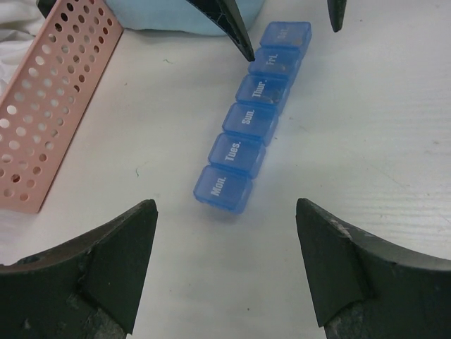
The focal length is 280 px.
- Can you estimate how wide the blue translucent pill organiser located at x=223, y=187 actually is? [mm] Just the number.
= 39
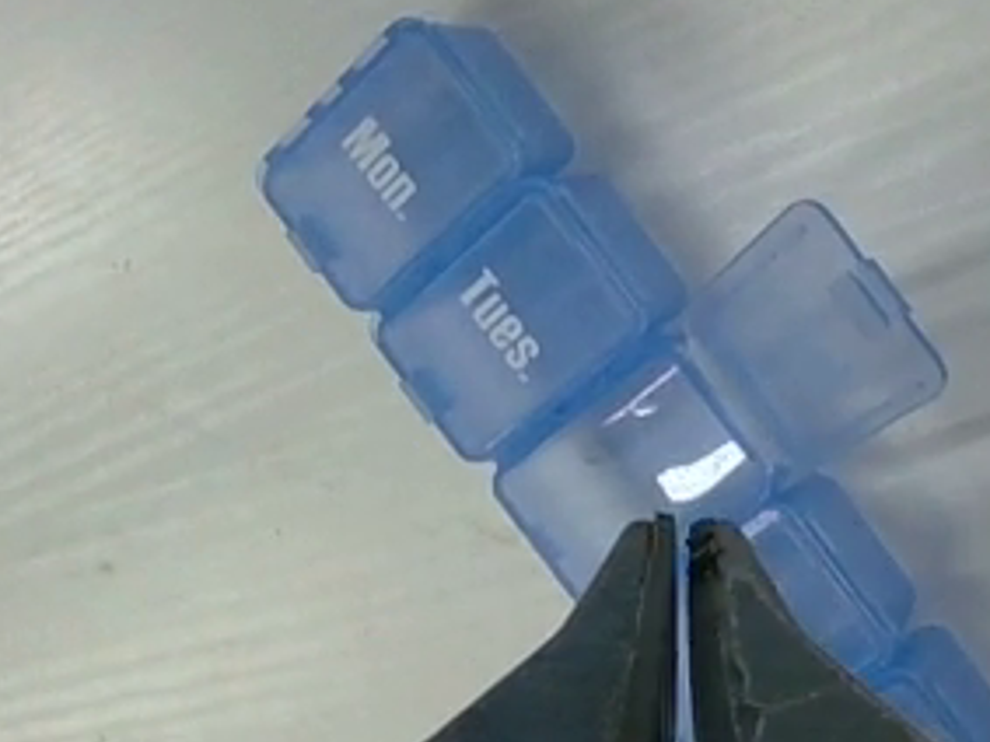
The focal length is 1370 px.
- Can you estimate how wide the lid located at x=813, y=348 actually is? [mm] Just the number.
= 27
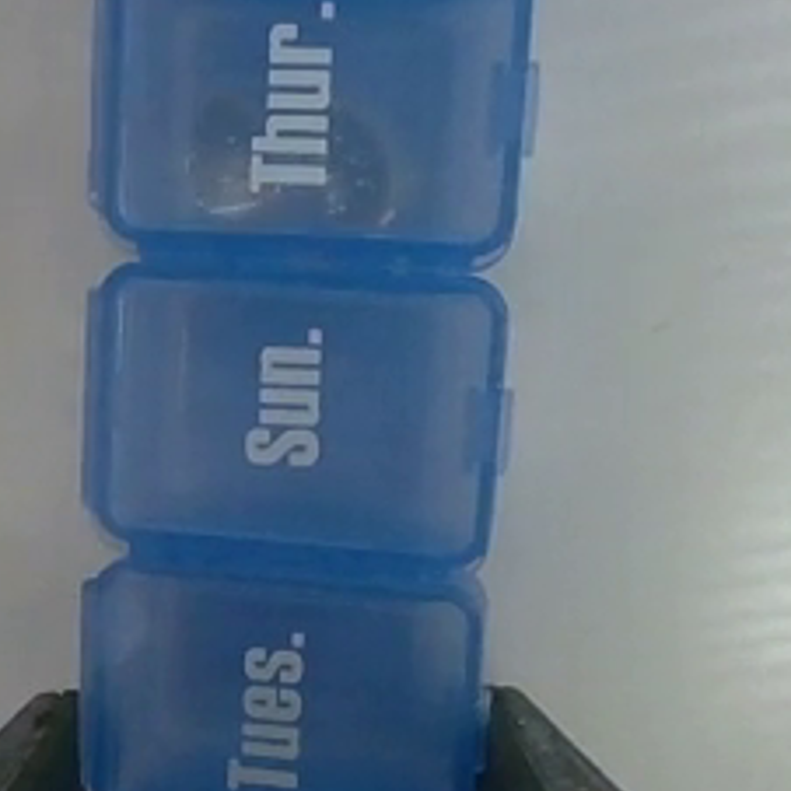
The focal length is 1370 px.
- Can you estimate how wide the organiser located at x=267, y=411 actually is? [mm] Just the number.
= 23
